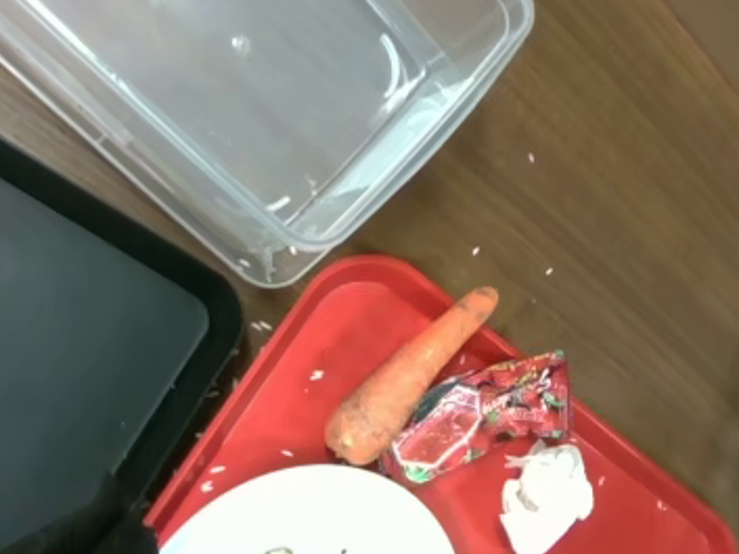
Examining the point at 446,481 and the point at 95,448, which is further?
the point at 446,481

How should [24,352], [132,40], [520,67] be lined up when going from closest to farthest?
[24,352] → [132,40] → [520,67]

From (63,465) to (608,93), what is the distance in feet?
1.38

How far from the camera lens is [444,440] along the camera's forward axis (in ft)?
1.31

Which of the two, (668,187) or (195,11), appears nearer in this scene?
(195,11)

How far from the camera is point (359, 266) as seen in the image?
0.40 metres

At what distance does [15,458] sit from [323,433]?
5.63 inches

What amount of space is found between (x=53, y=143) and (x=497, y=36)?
8.73 inches

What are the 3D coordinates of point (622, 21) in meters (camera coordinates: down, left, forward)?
(-0.199, -0.196, 0.505)

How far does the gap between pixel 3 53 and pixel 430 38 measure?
0.22 meters

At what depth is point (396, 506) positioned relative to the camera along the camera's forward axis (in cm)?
38.0

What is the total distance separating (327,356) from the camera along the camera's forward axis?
38.9cm

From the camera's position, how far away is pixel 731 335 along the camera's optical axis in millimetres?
522

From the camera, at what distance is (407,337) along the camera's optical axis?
1.340ft

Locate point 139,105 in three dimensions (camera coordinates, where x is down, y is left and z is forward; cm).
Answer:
(-8.6, 11.3, 36.5)

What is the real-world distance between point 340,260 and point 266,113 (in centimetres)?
9.0

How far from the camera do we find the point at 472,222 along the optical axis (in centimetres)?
43.9

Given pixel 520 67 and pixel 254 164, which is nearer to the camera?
pixel 254 164

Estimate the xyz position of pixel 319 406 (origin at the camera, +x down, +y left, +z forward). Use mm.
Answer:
(72, 26, 385)

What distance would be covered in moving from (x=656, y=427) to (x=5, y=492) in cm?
40.7

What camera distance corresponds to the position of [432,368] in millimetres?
382

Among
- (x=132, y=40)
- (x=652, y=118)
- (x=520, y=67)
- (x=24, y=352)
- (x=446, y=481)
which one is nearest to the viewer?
(x=24, y=352)

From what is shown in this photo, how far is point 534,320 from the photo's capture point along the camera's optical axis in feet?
1.48
